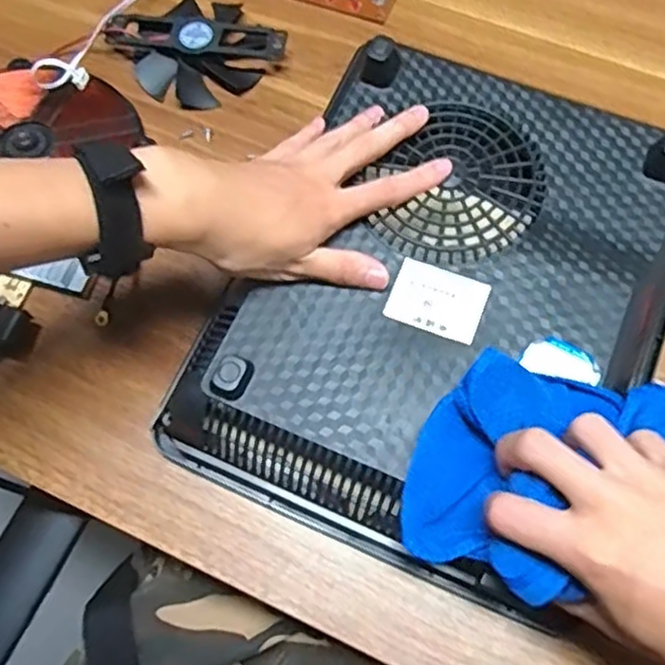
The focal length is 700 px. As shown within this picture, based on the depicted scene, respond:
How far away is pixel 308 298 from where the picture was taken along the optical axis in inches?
16.61

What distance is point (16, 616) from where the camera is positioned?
20.03 inches

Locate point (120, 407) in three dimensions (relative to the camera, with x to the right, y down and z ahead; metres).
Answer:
(-0.138, 0.049, 0.462)

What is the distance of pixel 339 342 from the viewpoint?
16.24 inches

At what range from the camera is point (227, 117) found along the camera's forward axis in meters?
0.54

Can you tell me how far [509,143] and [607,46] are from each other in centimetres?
18.2

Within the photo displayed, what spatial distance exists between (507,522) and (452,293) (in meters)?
0.15

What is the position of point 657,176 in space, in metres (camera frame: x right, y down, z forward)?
(0.214, -0.102, 0.450)

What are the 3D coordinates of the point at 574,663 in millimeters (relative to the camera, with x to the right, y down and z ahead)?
(137, 188, 395)

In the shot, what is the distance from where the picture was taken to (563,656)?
397mm

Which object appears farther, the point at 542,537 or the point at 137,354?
the point at 137,354

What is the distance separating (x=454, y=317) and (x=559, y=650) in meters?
0.20

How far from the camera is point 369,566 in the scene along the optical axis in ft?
1.37

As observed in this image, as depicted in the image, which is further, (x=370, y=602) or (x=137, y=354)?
(x=137, y=354)

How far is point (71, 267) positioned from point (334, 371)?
0.658 feet

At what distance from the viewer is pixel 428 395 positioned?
0.40 m

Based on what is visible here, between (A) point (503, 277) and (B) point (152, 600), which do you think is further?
(B) point (152, 600)

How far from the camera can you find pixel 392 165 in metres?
0.46

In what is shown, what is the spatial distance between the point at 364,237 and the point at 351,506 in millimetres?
163

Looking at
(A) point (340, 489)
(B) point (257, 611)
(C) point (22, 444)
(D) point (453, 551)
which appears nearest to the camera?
(D) point (453, 551)

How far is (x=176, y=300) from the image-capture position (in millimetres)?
476

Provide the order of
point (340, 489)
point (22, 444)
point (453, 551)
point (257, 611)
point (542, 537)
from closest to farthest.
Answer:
point (542, 537) → point (453, 551) → point (340, 489) → point (22, 444) → point (257, 611)

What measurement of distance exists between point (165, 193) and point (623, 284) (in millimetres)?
268
